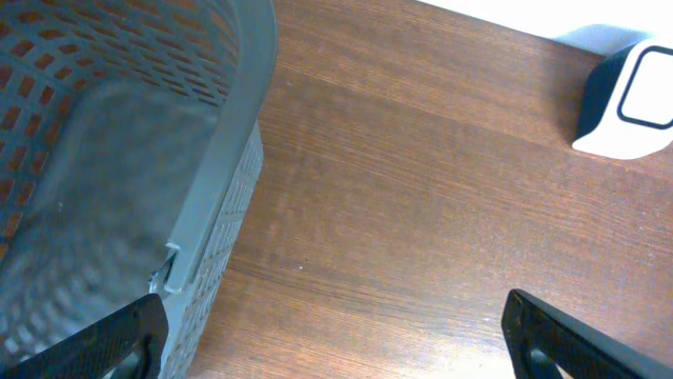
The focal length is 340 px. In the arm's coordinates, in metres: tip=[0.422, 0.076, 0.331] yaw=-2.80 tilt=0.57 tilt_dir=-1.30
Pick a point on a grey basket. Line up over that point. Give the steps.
Grey basket: at (137, 75)
Going straight down, the gripper lands at: (324, 246)
Gap right in the image: about -0.222 m
Gap up in the image: about 0.199 m
Image right, in the arm's axes = (cos(yaw), sin(yaw)) = (cos(-2.80), sin(-2.80)) = (-0.942, -0.335)
Image up, in the arm's axes = (-sin(yaw), cos(yaw)) = (0.335, -0.942)
Move = gap right * image right + gap up * image up = -0.222 * (-0.942, -0.335) + 0.199 * (0.335, -0.942) = (0.276, -0.113) m
New position = tip + move = (0.422, 0.076) + (0.276, -0.113) = (0.698, -0.037) m
Distance to move = sqrt(0.276^2 + (-0.113)^2) = 0.298 m
Lined up before moving (within 0.02 m)? 0.298 >= 0.02, so no
